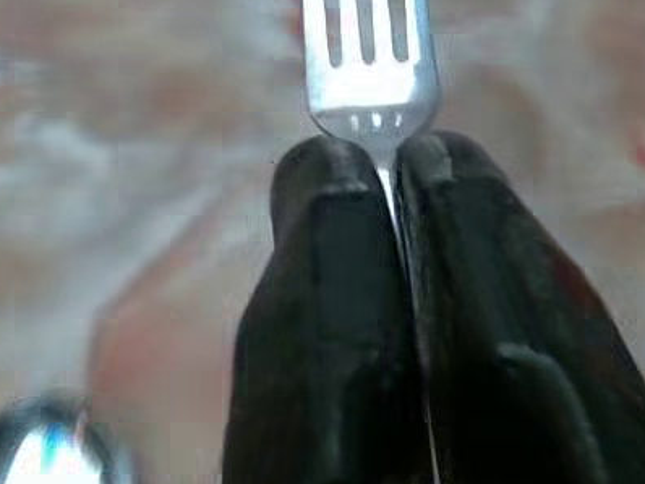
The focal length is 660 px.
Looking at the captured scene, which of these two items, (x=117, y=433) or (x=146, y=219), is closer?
(x=117, y=433)

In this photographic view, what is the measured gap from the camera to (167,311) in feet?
0.580

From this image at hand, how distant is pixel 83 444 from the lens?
136 mm

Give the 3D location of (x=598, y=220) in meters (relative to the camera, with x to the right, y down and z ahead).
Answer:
(0.086, -0.007, 0.201)

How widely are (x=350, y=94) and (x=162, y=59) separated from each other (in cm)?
14.7

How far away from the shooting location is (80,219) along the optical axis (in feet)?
0.636

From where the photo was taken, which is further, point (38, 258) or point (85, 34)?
point (85, 34)

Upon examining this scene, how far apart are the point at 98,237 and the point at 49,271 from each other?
0.64 inches

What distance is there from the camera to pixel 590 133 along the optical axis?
0.224m

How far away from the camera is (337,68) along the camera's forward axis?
115 millimetres

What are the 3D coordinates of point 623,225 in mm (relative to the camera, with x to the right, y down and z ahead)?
(93, -5, 200)

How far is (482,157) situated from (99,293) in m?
0.127

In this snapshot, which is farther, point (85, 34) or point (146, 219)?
point (85, 34)

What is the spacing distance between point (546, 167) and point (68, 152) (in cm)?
15.7

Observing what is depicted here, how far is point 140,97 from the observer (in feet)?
0.740

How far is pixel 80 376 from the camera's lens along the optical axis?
16.5 cm

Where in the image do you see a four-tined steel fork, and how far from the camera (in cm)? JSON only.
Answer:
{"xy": [373, 96], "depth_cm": 11.3}

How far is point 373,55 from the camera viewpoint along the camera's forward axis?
11.6 cm
